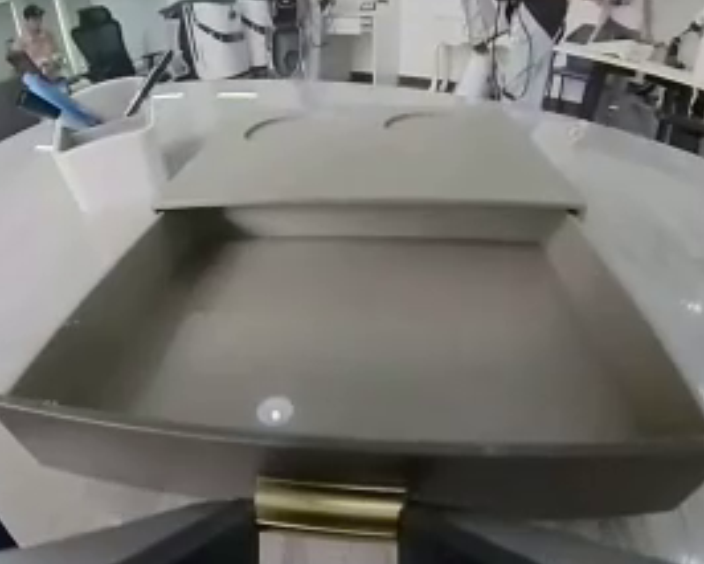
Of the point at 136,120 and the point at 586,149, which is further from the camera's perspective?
the point at 586,149

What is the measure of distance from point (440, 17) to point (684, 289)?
421.0cm

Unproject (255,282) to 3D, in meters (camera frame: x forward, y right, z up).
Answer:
(0.174, -0.043, 0.000)

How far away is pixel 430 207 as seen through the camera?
216mm

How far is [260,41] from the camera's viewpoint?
4.007 metres

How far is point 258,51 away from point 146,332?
4.797 meters

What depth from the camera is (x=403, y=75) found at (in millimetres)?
3983

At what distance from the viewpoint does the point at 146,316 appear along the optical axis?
0.522 feet

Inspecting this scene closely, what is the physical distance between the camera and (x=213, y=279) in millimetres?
177

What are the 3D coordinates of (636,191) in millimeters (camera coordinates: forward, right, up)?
(322, 262, 85)

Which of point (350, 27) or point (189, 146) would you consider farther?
point (350, 27)

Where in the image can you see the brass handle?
(329, 504)

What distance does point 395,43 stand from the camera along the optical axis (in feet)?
12.353

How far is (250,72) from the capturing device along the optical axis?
402.3 centimetres

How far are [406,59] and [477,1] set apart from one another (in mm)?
2923

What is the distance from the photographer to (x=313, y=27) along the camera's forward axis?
10.284ft

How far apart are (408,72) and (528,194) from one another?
4.350 meters

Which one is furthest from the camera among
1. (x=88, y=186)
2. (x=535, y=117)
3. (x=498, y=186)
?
(x=535, y=117)
